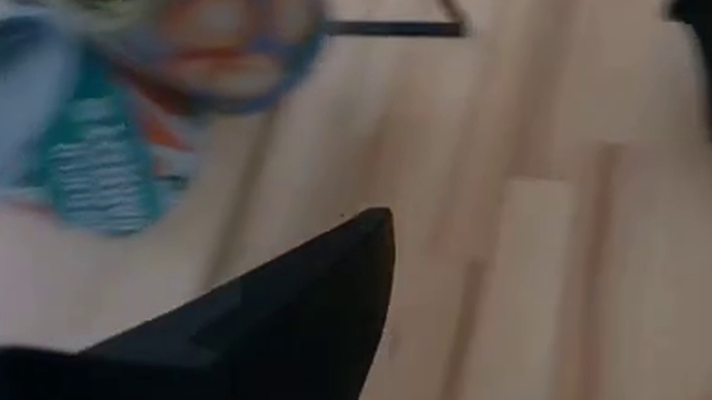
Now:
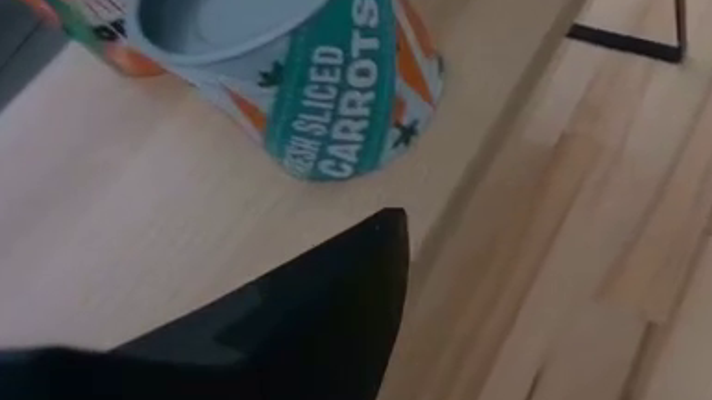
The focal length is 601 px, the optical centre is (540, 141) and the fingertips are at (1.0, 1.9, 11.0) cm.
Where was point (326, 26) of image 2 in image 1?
[53, 132]
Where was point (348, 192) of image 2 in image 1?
[144, 239]
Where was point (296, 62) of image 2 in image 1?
[43, 163]
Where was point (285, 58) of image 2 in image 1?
[31, 164]
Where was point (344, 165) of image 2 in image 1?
[132, 220]
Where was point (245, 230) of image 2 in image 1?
[56, 290]
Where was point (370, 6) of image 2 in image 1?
[93, 103]
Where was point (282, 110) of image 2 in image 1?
[59, 196]
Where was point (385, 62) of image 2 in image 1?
[134, 136]
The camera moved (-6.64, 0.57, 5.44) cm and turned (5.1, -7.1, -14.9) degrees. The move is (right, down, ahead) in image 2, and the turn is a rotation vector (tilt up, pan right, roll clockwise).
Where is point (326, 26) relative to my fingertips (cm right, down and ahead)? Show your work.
In image 1: (53, 132)
Lens distortion: small
Without the rotation = (53, 132) rotated by (-5.1, 7.1, 14.9) degrees = (177, 79)
Disparity in x = 177 - 326 = -149 px
Pixels from centre = 177 - 540 = -363 px
Depth = (focal length × move right - pixels from centre × move ahead) / disparity = (601 × (-6.64) - (-363) × 5.44) / (-149) = (-3990.64 - (-1974.72)) / (-149) = -2015.92 / (-149) = 13.5 cm
Right of the camera = (x - centre x) × depth / focal length = (326 - 540) × 13.5 / 601 = -4.8 cm
Down from the camera = (y - centre y) × depth / focal length = (26 - 141) × 13.5 / 601 = -2.6 cm
Offset = (right, down, depth) - fingertips = (-4.8, -2.6, 13.5) - (1.0, 1.9, 11.0) = (-5.8, -4.5, 2.5) cm
Would the fingertips close on that exact spot? no
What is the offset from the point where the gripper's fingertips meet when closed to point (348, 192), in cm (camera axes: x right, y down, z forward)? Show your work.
In image 1: (144, 239)
Lens distortion: small
Without the rotation = (144, 239) rotated by (-5.1, 7.1, 14.9) degrees = (222, 195)
Disparity in x = 222 - 348 = -126 px
Pixels from centre = 222 - 540 = -318 px
Depth = (focal length × move right - pixels from centre × move ahead) / disparity = (601 × (-6.64) - (-318) × 5.44) / (-126) = (-3990.64 - (-1729.92)) / (-126) = -2260.72 / (-126) = 17.9 cm
Right of the camera = (x - centre x) × depth / focal length = (348 - 540) × 17.9 / 601 = -5.7 cm
Down from the camera = (y - centre y) × depth / focal length = (192 - 141) × 17.9 / 601 = 1.5 cm
Offset = (right, down, depth) - fingertips = (-5.7, 1.5, 17.9) - (1.0, 1.9, 11.0) = (-6.7, -0.4, 6.9) cm
Would the fingertips close on that exact spot? no
